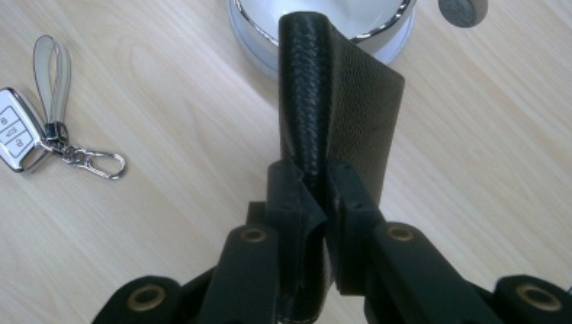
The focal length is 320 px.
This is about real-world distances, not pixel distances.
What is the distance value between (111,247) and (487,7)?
406mm

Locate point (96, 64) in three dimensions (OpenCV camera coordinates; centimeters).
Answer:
(-16.4, -8.4, 26.8)

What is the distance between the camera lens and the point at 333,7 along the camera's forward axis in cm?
28.0

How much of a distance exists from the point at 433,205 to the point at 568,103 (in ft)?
0.549

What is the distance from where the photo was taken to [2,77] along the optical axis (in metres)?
0.262

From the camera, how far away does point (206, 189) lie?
26.8 centimetres

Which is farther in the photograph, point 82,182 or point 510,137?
point 510,137

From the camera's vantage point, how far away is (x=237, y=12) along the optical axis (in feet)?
0.704

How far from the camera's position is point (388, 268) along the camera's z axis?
0.211ft

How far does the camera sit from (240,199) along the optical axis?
26.9cm

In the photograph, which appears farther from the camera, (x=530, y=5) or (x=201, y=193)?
(x=530, y=5)

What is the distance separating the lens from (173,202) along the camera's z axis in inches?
10.41

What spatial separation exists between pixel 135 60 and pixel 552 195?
396 millimetres

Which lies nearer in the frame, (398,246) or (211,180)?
(398,246)

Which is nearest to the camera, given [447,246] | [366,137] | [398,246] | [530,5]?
[398,246]

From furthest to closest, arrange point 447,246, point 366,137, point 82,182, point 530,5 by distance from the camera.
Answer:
point 530,5
point 447,246
point 82,182
point 366,137

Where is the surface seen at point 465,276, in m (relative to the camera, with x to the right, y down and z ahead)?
(0.159, 0.102, 0.281)

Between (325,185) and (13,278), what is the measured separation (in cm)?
28.6

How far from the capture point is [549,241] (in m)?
0.290

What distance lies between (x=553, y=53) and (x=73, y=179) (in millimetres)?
454

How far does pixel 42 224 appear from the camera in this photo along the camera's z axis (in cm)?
25.3

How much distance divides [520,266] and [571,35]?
22.7 cm

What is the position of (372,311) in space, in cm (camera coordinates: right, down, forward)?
(2.0, 3.5, 7.4)
